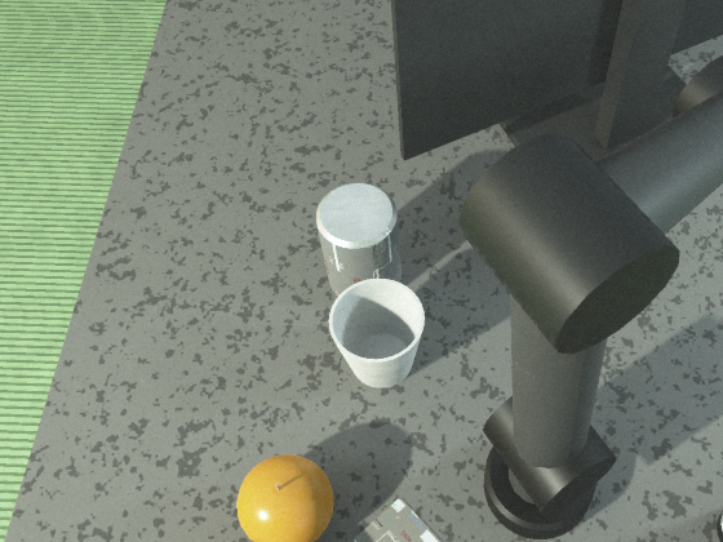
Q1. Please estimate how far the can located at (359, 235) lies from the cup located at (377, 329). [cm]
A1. ~10.9 cm

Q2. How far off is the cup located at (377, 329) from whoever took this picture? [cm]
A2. ~84.9 cm

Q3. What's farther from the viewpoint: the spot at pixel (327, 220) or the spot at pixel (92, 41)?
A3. the spot at pixel (92, 41)

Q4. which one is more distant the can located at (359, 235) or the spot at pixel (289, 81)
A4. the spot at pixel (289, 81)

